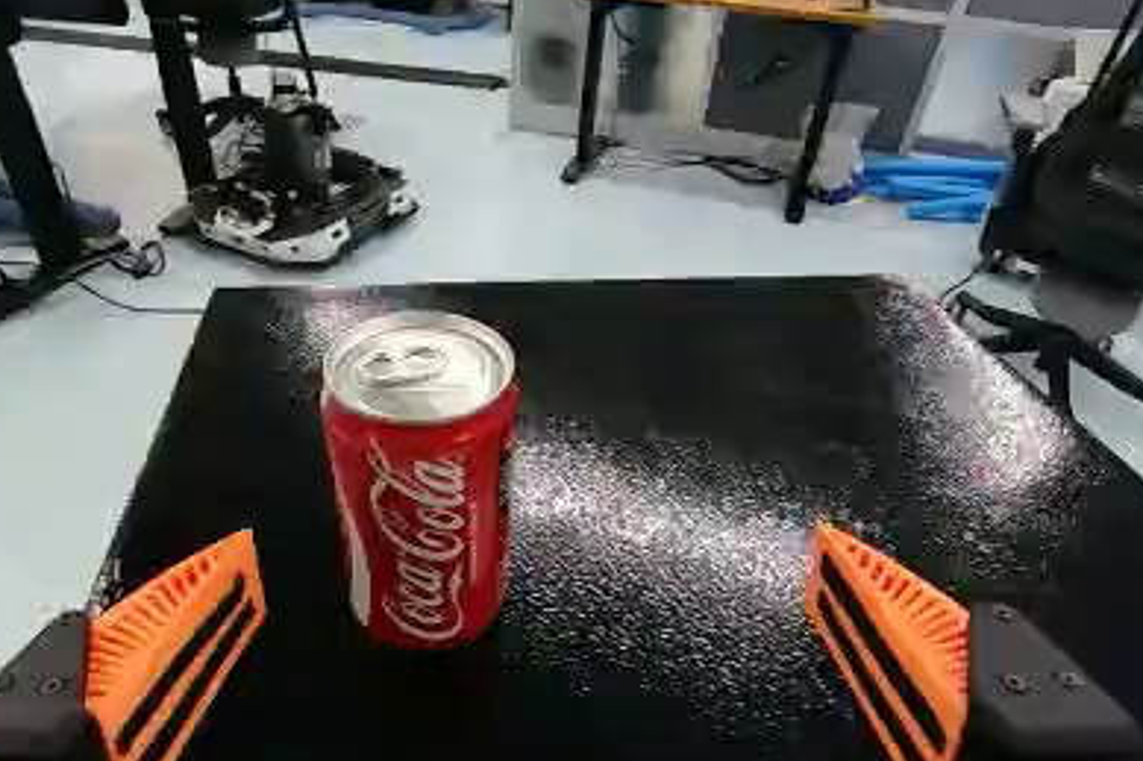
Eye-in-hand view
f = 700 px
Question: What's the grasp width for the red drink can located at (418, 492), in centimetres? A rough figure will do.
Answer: Around 5 centimetres, I'd say.

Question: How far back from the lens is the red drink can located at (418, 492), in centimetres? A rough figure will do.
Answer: Roughly 21 centimetres from the viewpoint.

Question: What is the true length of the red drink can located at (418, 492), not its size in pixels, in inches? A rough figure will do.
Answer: Roughly 5 inches.

